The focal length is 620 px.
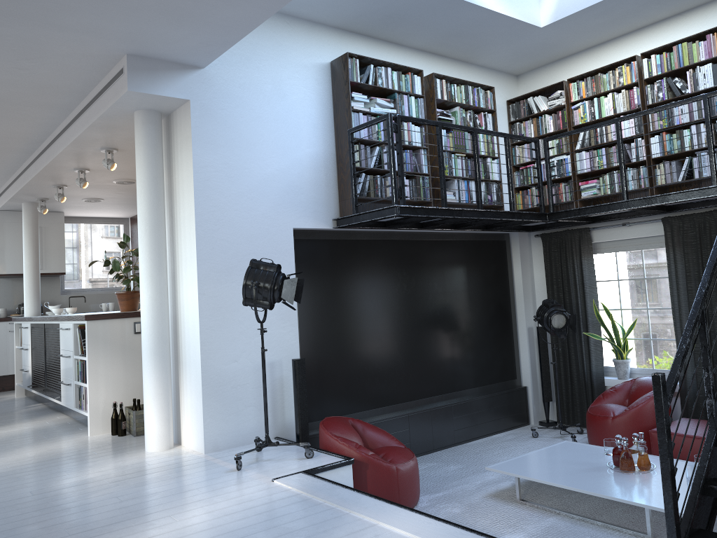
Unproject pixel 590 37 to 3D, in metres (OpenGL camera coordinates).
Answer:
(2.66, 2.37, -7.11)

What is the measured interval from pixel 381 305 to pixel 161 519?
3424 millimetres

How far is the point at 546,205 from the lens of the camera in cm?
759

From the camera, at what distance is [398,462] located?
5.00m

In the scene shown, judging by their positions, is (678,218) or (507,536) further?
(678,218)

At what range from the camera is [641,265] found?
7089mm

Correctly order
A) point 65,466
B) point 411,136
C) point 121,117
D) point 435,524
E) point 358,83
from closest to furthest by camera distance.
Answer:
point 435,524 < point 65,466 < point 121,117 < point 358,83 < point 411,136

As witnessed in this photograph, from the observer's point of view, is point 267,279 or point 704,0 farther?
point 704,0

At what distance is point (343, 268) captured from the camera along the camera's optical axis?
635 centimetres

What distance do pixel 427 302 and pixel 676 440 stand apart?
2758 millimetres

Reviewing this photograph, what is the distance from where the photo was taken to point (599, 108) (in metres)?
7.07

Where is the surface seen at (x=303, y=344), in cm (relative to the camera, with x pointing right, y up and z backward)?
(-53, -96, -596)

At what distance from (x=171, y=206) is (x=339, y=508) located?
10.6 ft

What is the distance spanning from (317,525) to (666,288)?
5.13 metres

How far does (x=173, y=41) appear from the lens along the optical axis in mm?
4888

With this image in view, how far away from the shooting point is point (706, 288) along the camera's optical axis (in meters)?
2.95

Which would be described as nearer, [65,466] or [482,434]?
[65,466]

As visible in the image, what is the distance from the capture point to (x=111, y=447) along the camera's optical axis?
557 centimetres

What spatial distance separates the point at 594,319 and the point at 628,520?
3.09 metres

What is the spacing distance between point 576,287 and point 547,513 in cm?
333

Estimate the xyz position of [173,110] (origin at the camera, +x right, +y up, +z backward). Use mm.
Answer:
(-1675, 1214, -5632)

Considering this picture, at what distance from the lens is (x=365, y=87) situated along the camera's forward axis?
6333mm

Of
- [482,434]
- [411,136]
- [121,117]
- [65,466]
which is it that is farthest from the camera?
[482,434]
